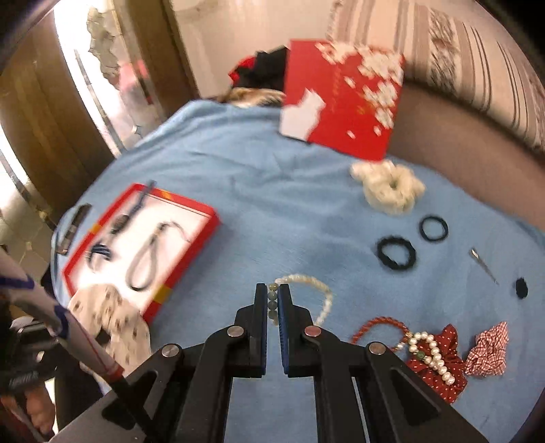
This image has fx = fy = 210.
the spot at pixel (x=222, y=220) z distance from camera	31.3 centimetres
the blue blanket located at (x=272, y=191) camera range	33.5 centimetres
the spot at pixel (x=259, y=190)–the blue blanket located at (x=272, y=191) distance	2.2 centimetres
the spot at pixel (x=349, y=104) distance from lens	31.3 centimetres
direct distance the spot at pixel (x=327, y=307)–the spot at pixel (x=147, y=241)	28.8 centimetres
